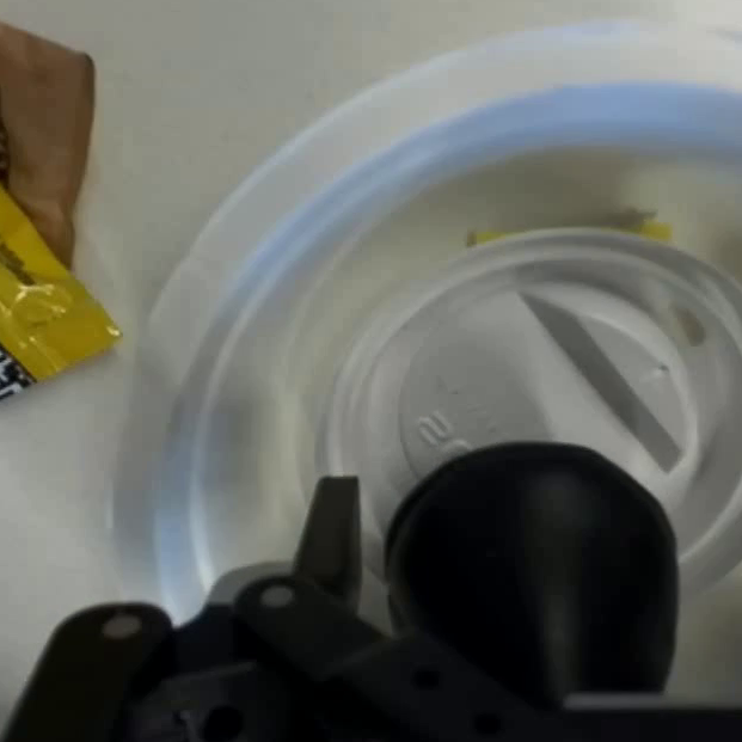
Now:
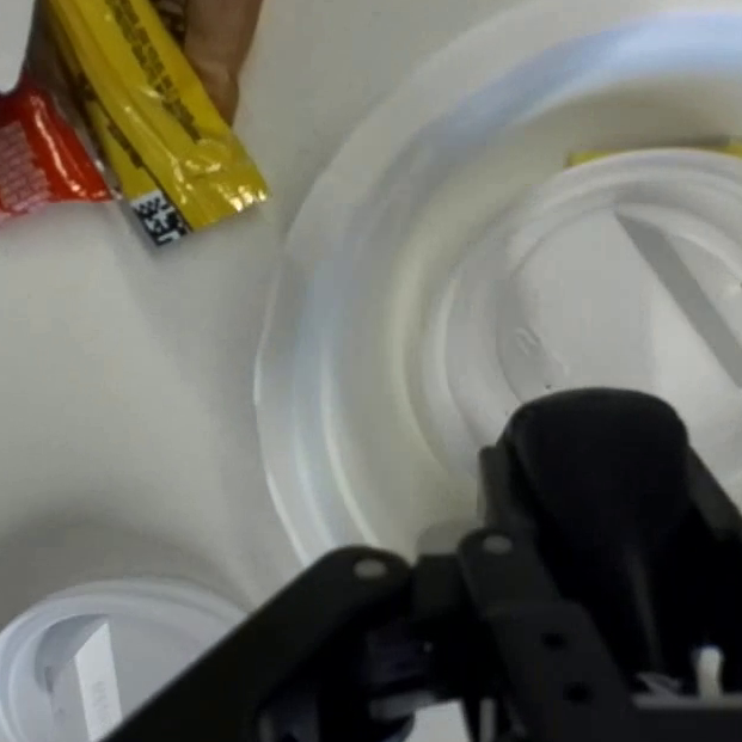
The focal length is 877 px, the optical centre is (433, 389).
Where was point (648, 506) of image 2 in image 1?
moved
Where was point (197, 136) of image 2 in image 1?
[30, 281]
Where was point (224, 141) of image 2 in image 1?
[62, 284]
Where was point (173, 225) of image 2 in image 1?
[13, 377]
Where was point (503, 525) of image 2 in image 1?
on the gripper
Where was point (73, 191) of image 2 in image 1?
out of view
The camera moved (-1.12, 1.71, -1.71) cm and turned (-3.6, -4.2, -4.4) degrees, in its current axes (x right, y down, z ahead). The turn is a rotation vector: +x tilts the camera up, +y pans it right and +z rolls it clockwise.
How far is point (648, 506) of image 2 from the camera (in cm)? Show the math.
In image 1: it moved, so can't triangulate
Depth by eye ≈ 14.3 cm
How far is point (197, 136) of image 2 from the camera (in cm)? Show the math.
In image 1: (30, 281)
Lens distortion: small
With the camera's turn undone = (30, 281) rotated by (3.6, 4.2, 4.4) degrees = (113, 201)
Parallax in x = 113 − 197 = -84 px
Pixels from centre = 113 − 433 = -320 px
Depth = (focal length × move right − pixels from centre × move ahead) / parallax = (877 × (-1.12) − (-320) × (-1.71)) / (-84) = (-982.24 − 547.2) / (-84) = -1529.44 / (-84) = 18.2 cm
